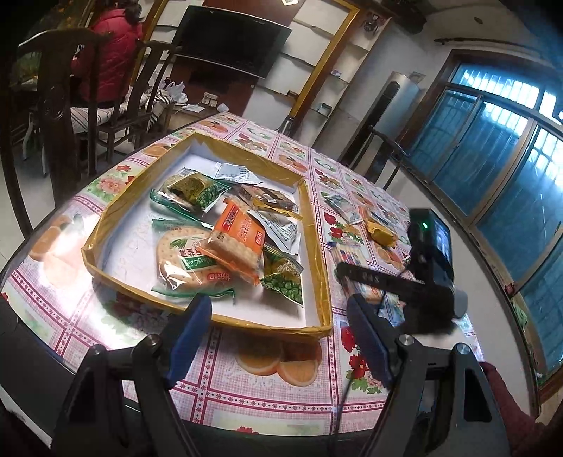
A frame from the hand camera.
nearer to lens (the surface at <271, 371> / the orange cracker pack @ <239, 243>) = surface at <271, 371>
shallower of the surface at <347, 228> and the round-cracker pack @ <182, 260> = round-cracker pack @ <182, 260>
the surface at <273, 328> depth from viewpoint (millimeters) = 150
